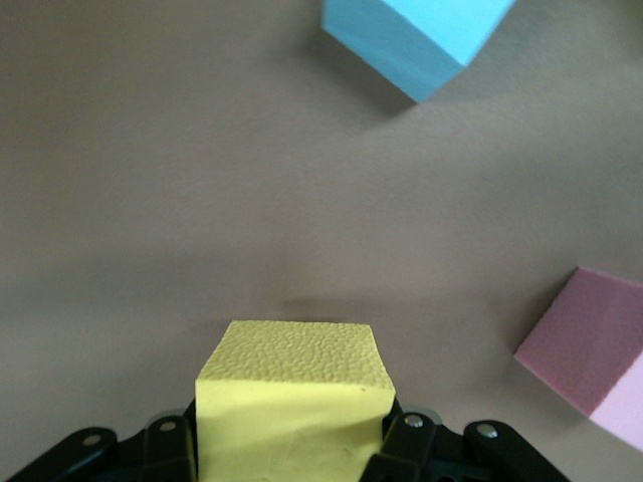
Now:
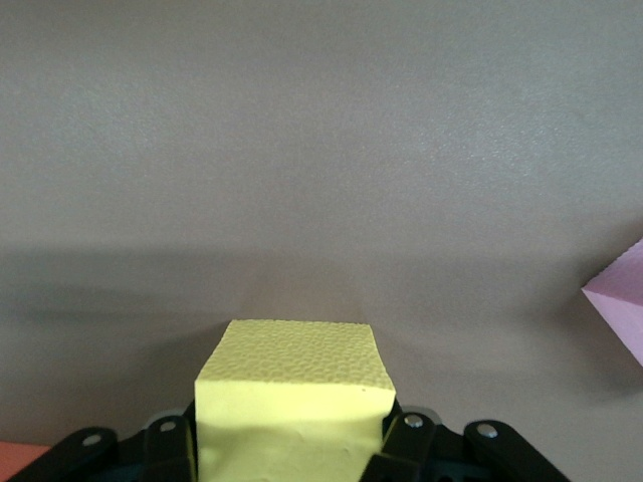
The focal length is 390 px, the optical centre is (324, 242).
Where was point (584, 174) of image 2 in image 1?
[489, 268]
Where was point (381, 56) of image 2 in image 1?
[297, 231]
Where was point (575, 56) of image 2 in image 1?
[454, 181]
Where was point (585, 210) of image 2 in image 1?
[498, 296]
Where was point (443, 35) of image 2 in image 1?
[341, 199]
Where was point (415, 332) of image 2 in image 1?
hidden
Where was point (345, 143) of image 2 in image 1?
[289, 304]
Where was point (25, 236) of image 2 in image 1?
hidden
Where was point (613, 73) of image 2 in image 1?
[490, 184]
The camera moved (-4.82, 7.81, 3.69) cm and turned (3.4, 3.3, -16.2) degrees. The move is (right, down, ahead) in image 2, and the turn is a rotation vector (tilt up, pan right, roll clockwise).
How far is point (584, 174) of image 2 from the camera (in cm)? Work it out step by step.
Match in image 1: (489, 268)
Lens distortion: small
Without the rotation = (489, 268) rotated by (-3.4, -3.3, 16.2) degrees = (448, 332)
Shift in y = 332 - 174 = 158 px
Pixels from centre = 332 - 242 = 90 px
Depth = (focal length * move down - pixels from centre * move ahead) / shift = (390 * 7.81 - 90 * 3.69) / 158 = (3045.9 - 332.1) / 158 = 2713.8 / 158 = 17.2 cm
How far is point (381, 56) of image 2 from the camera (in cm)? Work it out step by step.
Match in image 1: (297, 231)
Lens distortion: small
Without the rotation = (297, 231) rotated by (-3.4, -3.3, 16.2) degrees = (276, 244)
Shift in y = 244 - 56 = 188 px
Pixels from centre = 244 - 242 = 2 px
Depth = (focal length * move down - pixels from centre * move ahead) / shift = (390 * 7.81 - 2 * 3.69) / 188 = (3045.9 - 7.38) / 188 = 3038.52 / 188 = 16.2 cm
